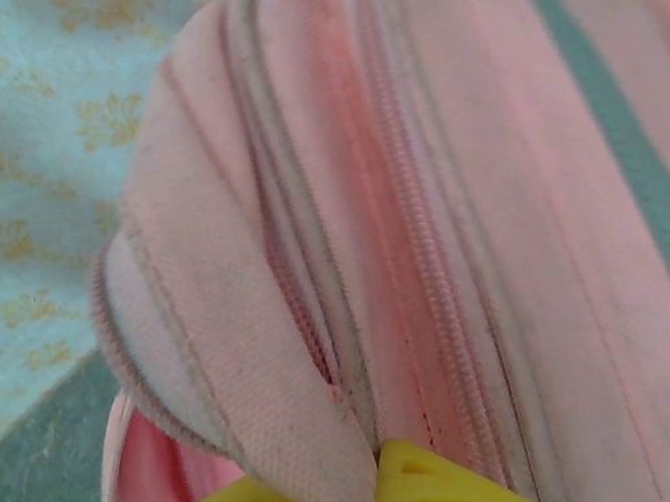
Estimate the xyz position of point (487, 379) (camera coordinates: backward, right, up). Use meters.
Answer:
(-0.095, 0.028, -0.024)

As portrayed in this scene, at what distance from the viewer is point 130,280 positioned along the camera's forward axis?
68 mm

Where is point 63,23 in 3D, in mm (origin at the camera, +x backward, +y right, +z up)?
(-322, -160, 135)

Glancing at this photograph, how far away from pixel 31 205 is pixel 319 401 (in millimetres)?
419

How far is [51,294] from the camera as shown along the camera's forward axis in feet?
1.641

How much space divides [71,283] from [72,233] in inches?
2.77

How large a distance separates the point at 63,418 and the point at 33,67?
1.361 ft

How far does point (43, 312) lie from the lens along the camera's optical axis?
51.4 cm

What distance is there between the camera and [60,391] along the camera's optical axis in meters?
0.605

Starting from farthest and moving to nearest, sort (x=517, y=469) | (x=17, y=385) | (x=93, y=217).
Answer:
(x=17, y=385)
(x=93, y=217)
(x=517, y=469)

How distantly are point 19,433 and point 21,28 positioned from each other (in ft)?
1.652

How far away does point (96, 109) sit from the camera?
37.5cm

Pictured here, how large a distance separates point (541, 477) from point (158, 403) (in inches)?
2.80

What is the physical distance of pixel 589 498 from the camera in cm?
9.3

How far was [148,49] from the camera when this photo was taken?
1.174 feet

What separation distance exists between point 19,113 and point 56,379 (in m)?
0.368

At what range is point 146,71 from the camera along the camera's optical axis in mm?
369

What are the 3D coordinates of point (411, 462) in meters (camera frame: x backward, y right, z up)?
(-0.079, 0.012, -0.033)

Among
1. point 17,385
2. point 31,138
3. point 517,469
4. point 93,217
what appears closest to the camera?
point 517,469

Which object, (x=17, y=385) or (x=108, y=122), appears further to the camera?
(x=17, y=385)

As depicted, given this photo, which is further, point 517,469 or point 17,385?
point 17,385

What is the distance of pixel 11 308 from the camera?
0.492 metres

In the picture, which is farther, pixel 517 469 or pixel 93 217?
pixel 93 217
